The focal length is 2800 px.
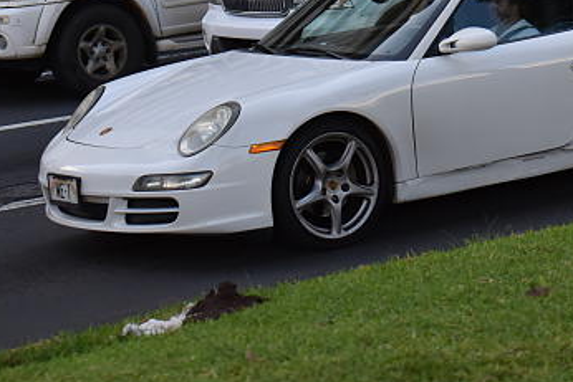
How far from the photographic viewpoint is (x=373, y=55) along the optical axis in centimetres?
1525

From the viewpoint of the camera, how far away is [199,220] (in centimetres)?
1403

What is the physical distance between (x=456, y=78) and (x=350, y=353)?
5377mm

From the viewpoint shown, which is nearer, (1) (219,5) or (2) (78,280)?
(2) (78,280)

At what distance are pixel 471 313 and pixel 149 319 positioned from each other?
1714 mm

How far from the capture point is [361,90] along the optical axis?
14571mm

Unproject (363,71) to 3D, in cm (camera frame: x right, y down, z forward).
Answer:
(41, -63, 1481)

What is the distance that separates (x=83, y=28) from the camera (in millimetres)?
24479

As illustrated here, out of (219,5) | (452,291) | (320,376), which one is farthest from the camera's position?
(219,5)

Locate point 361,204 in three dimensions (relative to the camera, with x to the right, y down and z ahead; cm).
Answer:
(40, 7, 1475)

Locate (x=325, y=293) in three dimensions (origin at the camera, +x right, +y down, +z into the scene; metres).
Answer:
(0.16, 0.43, 11.76)

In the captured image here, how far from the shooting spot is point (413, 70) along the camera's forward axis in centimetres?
1491

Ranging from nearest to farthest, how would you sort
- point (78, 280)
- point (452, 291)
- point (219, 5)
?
point (452, 291) → point (78, 280) → point (219, 5)

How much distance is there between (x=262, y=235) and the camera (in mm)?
14872

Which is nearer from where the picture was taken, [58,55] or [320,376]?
[320,376]

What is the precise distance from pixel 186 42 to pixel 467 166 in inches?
419

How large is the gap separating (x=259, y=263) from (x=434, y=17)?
1997 mm

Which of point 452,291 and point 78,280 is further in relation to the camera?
point 78,280

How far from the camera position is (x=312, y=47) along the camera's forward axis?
15.9 metres

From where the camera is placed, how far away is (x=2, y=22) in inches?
944

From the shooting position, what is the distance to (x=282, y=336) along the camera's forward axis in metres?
10.4

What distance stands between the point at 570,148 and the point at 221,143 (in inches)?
98.0

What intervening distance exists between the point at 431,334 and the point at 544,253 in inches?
90.5
